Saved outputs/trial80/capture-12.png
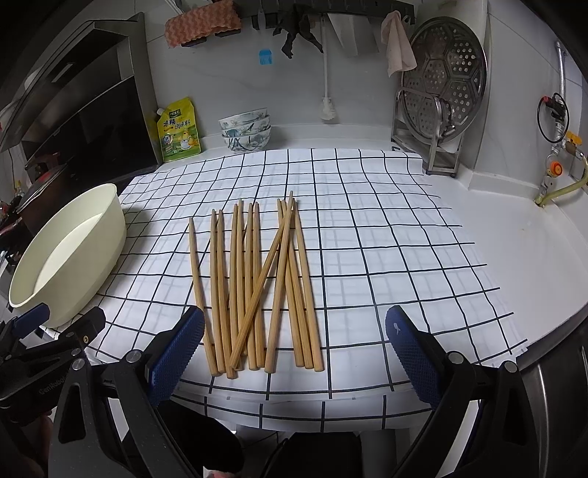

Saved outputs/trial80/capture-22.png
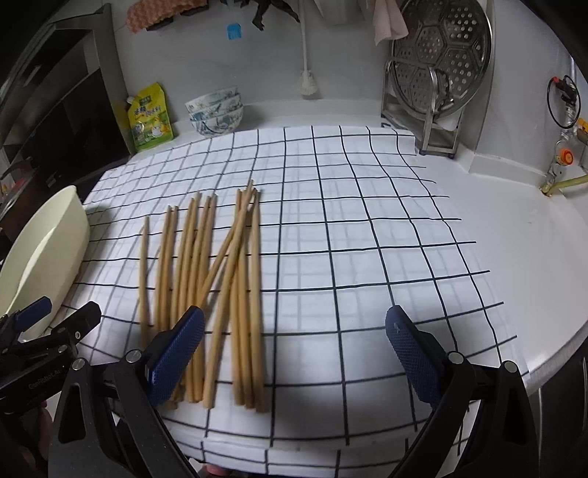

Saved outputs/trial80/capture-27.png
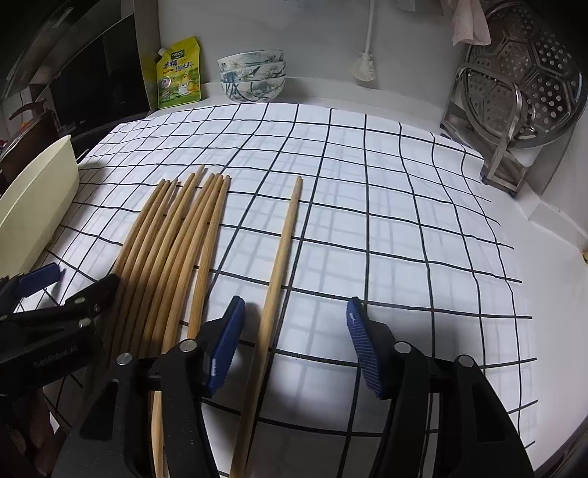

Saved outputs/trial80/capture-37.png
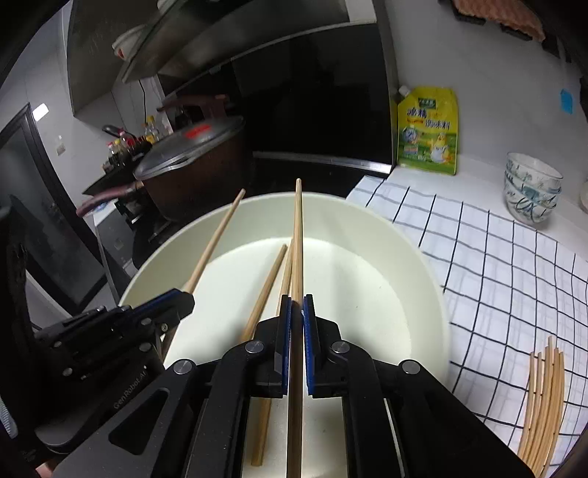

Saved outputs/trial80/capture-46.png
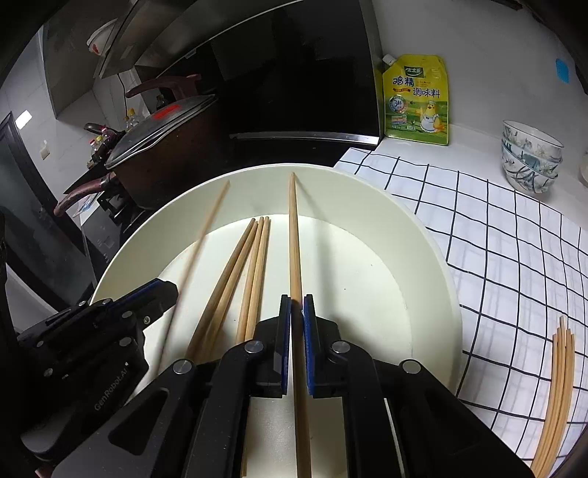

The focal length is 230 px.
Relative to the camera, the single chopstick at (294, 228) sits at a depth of 16.7cm.
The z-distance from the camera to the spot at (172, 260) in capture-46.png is 23.9cm.
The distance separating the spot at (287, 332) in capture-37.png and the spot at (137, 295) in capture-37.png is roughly 20.5cm.
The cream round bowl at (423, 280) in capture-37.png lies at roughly 14.6cm from the camera.
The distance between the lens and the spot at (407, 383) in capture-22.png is 12.3cm.
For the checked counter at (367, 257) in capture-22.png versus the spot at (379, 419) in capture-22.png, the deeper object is the checked counter at (367, 257) in capture-22.png.
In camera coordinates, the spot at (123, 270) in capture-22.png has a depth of 20.7cm.
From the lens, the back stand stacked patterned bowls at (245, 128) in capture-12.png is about 42.0cm away.
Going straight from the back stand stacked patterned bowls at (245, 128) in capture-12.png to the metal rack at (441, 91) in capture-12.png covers 41.7cm.
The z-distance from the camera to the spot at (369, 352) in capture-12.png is 16.5cm.
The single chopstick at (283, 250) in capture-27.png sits 14.9cm from the camera.
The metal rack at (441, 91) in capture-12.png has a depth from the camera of 29.2cm.
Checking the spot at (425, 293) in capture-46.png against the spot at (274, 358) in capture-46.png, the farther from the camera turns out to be the spot at (425, 293) in capture-46.png.
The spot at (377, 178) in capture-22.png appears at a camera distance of 27.7cm.
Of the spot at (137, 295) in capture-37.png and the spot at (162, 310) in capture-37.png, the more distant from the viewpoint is the spot at (137, 295) in capture-37.png.
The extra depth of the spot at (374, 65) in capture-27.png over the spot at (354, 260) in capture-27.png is 16.3cm.
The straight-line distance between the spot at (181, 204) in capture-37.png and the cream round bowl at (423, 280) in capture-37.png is 29.4cm.
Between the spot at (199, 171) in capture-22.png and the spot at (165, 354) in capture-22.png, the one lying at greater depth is the spot at (199, 171) in capture-22.png.
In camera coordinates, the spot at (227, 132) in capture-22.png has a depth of 40.2cm.
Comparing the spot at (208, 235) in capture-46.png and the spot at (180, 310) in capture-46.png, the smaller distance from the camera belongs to the spot at (180, 310) in capture-46.png.
